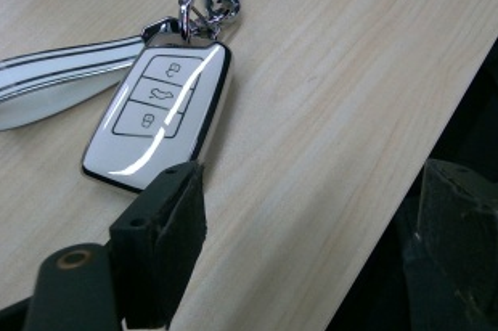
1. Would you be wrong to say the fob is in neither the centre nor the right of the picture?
no
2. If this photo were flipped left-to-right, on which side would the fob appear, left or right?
right
